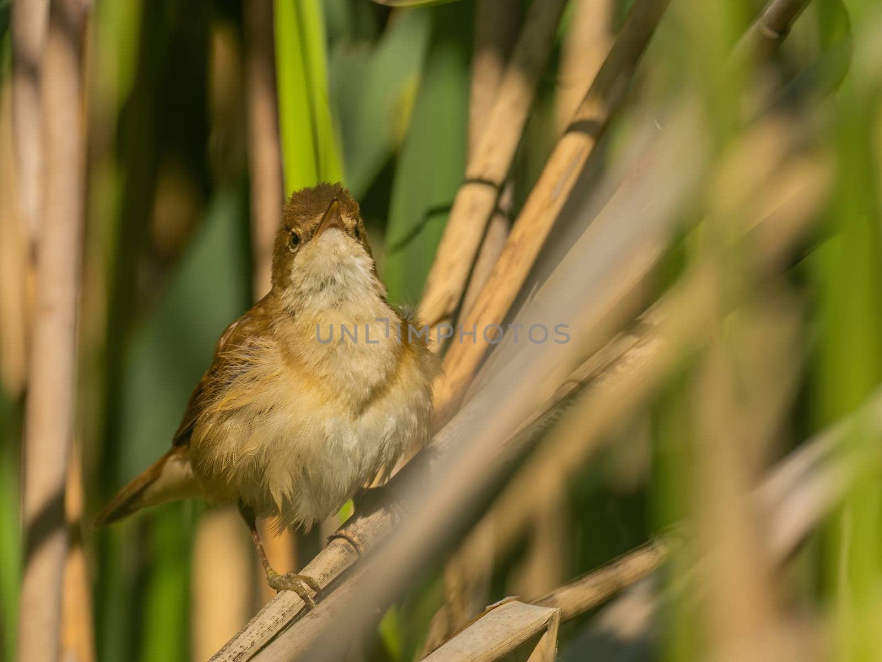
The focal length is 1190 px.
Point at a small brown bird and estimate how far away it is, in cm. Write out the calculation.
Pixel: (301, 388)
Edges: (241, 512), (357, 205)
Apparent span = √((357 - 241)² + (512 - 205)²) = 328 px
Physical span ≈ 6.9 cm
Distance from the camera = focal length · physical span / apparent span = 1190 · 6.9 / 328 = 25.0 cm
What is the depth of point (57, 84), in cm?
23.8
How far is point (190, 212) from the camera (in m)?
0.28
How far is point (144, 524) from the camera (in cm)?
28.0
